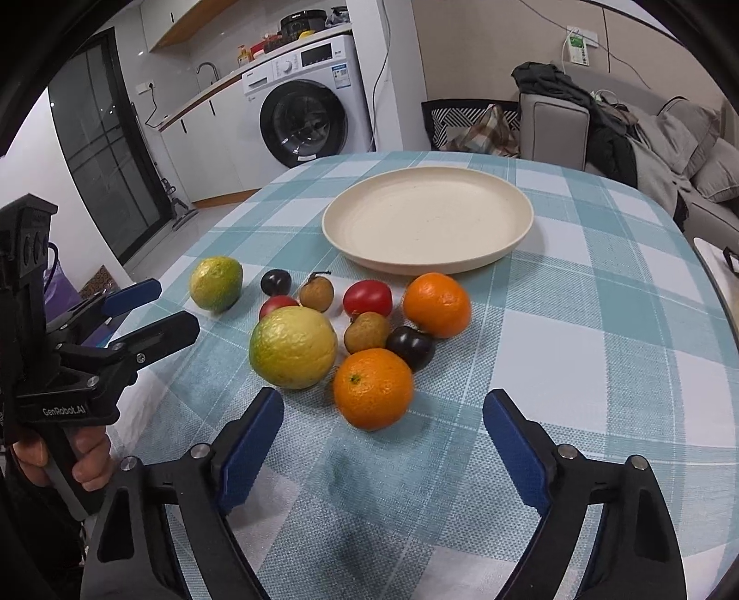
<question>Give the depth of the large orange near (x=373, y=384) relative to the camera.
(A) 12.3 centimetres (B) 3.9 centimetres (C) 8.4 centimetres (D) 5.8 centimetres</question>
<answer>(A)</answer>
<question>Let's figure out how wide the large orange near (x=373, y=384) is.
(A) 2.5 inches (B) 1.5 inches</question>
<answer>(B)</answer>
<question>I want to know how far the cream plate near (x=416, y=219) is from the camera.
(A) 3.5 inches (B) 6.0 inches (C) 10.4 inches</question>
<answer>(C)</answer>
